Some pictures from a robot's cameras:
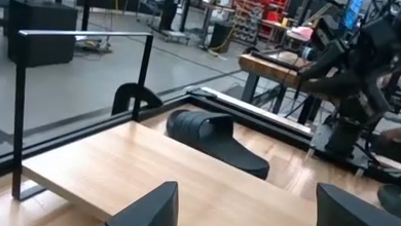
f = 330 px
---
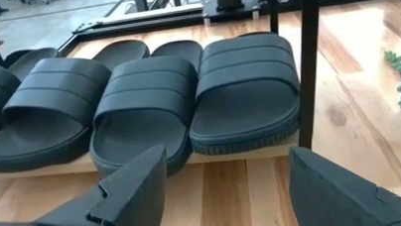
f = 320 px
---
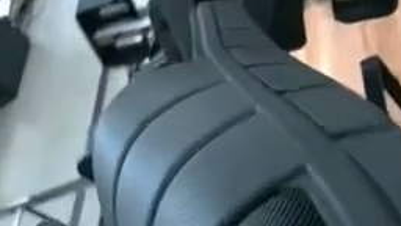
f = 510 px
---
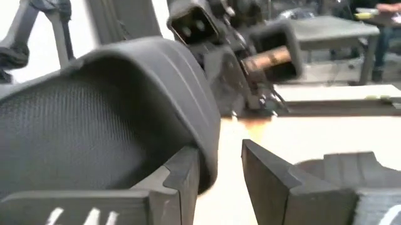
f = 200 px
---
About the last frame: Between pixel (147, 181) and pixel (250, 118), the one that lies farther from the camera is pixel (250, 118).
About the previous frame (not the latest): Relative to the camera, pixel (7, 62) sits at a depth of 3657 millimetres.
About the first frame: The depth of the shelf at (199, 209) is 360 millimetres.
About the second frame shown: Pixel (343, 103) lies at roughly 394 millimetres from the camera.
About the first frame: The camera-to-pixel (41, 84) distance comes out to 3097 millimetres.
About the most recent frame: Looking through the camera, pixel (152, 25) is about 2931 millimetres away.
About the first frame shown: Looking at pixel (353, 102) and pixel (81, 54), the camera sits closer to pixel (353, 102).
